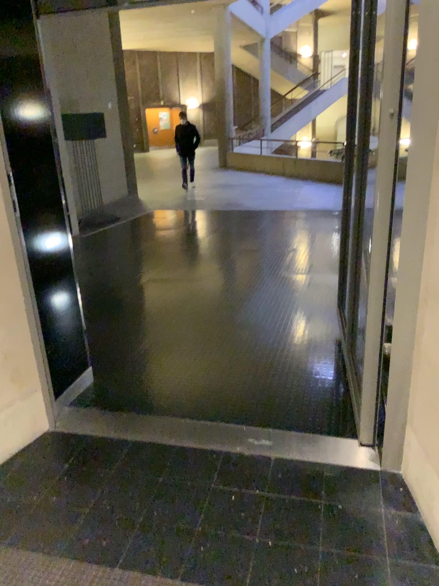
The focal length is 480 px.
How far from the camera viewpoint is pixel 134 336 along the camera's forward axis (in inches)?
122

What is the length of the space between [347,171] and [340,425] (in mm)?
1156

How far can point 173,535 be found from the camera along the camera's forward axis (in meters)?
1.57

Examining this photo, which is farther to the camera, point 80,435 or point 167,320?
point 167,320

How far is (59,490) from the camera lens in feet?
5.87

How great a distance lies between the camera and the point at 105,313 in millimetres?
3115

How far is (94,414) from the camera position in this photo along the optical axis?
2.24 meters

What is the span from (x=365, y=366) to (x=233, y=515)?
2.36 feet

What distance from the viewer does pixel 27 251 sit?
1.99 meters

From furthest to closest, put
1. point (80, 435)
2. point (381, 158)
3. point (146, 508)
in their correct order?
point (80, 435), point (146, 508), point (381, 158)

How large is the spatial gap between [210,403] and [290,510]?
0.76 m

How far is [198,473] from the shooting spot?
184 cm

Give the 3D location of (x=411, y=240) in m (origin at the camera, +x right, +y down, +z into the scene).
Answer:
(0.59, -0.14, 1.48)

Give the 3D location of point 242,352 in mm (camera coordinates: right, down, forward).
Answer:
(139, 385, 2834)

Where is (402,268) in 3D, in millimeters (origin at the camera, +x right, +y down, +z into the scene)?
(587, -60, 1547)

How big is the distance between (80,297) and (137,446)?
0.86 m

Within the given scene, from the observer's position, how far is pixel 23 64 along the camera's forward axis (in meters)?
1.90

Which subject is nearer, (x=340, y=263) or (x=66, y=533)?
(x=66, y=533)

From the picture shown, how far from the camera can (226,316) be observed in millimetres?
3318

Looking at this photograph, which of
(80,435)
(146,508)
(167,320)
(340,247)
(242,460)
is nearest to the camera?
(146,508)

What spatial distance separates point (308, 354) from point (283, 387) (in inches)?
15.3

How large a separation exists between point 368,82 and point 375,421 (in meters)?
1.44

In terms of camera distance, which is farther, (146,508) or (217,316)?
(217,316)
